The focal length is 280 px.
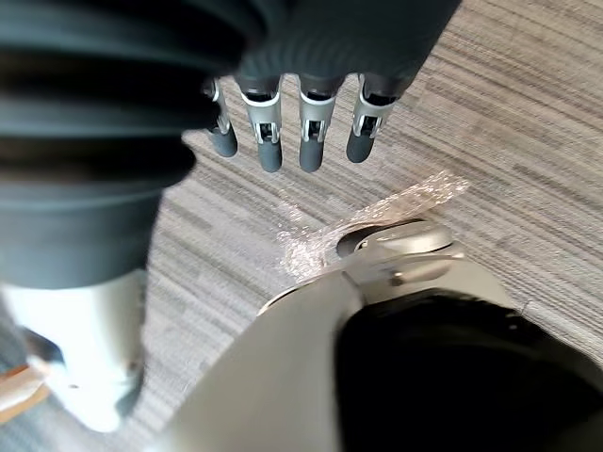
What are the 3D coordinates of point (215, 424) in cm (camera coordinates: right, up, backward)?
(-2.5, -6.1, -9.2)

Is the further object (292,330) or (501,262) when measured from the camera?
(501,262)

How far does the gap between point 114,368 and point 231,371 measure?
0.138ft

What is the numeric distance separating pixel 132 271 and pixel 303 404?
7.0cm

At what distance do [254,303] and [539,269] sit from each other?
0.525 metres

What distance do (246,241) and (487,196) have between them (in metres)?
0.455

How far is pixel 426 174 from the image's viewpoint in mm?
506

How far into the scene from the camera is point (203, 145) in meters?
0.616

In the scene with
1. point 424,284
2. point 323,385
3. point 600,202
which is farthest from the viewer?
point 600,202

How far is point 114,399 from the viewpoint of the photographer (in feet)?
0.374

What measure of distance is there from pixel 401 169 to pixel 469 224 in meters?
0.152

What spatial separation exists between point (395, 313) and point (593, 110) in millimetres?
545

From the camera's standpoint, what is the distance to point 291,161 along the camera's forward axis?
56.9cm

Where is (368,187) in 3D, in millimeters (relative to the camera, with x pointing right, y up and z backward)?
(141, 93, -534)

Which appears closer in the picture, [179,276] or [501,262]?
[501,262]

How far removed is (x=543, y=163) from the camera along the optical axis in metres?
0.458

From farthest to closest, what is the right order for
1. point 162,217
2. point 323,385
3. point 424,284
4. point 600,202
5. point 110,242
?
point 162,217 → point 600,202 → point 424,284 → point 323,385 → point 110,242

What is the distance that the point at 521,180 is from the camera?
18.48 inches

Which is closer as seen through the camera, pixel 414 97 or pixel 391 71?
pixel 391 71

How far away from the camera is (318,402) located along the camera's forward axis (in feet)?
0.314

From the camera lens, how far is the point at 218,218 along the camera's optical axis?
621 mm

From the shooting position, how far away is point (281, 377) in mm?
107

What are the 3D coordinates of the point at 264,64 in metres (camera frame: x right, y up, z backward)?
(-0.007, 0.039, -0.064)
